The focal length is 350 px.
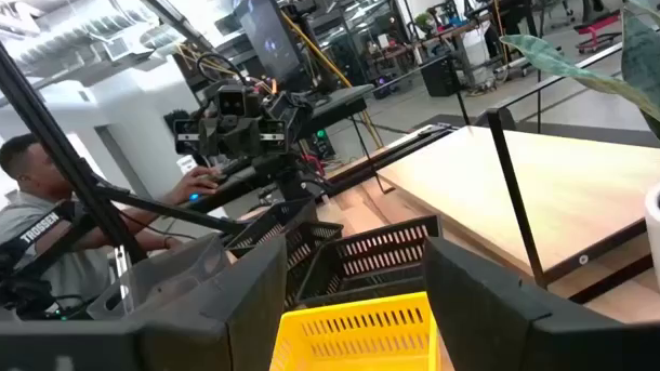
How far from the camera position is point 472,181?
46.7cm

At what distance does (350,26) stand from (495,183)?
3.901 metres

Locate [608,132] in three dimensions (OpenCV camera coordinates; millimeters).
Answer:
(1803, -343, 2272)

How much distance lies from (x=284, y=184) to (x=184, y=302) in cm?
70.5

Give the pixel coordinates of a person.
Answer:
(38, 176)

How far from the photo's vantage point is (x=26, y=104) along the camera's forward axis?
0.601 m

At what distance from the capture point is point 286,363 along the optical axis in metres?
0.310

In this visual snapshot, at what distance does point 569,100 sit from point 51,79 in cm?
503.5

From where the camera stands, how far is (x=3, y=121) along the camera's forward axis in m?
2.788

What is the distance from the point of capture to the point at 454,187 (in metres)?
0.471

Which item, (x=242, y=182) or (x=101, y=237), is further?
(x=242, y=182)

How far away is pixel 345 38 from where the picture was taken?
3.932 metres

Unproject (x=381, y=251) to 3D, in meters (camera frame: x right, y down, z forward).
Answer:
(0.061, 0.079, 0.420)

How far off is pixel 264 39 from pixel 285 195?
0.841 m

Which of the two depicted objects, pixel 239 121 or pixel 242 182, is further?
pixel 242 182

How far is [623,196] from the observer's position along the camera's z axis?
321mm

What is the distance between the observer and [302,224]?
0.546 metres

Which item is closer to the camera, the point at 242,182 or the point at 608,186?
the point at 608,186
